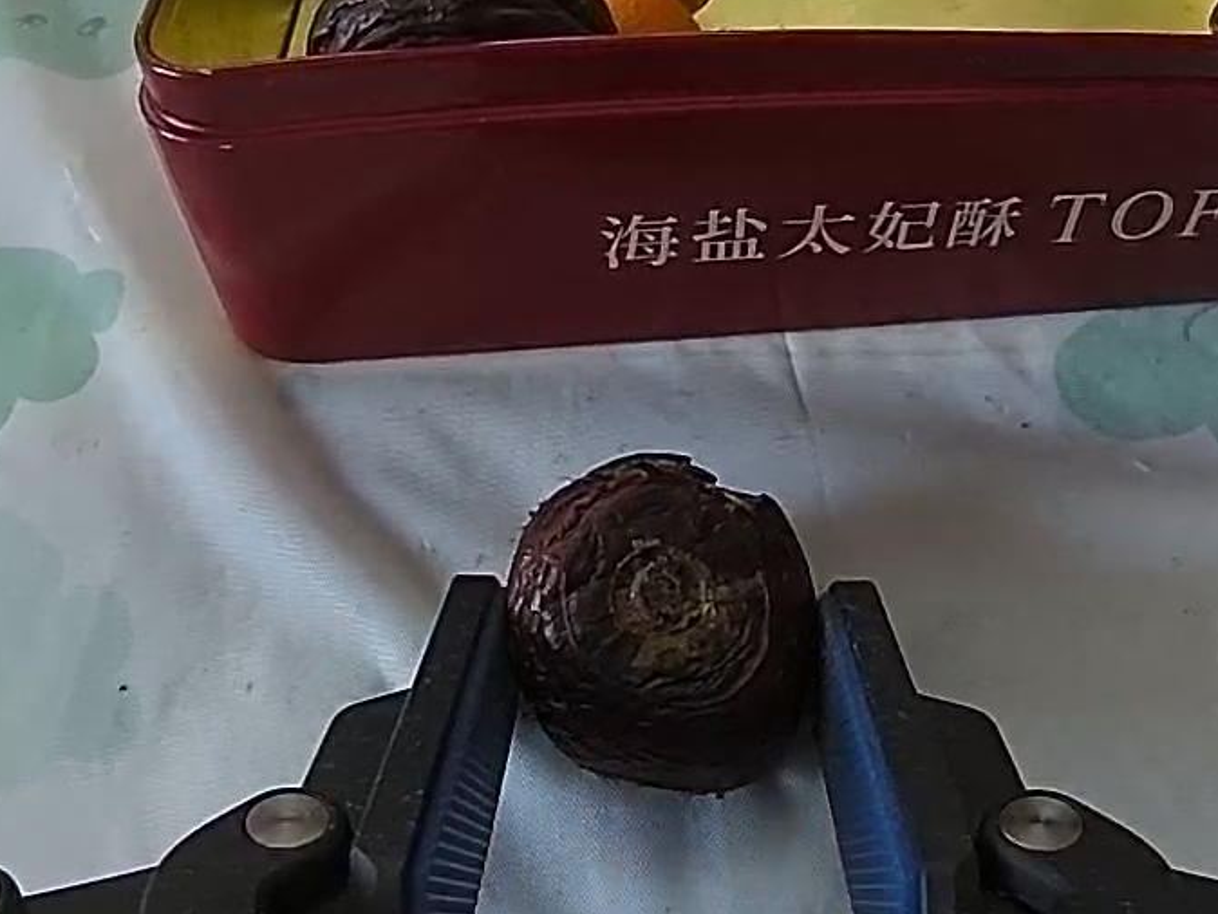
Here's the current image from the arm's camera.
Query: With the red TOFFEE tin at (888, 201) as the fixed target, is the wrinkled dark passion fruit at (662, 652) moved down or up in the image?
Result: Up
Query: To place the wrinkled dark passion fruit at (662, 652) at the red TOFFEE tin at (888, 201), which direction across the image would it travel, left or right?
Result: Right
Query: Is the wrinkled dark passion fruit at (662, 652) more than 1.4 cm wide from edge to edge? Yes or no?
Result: Yes
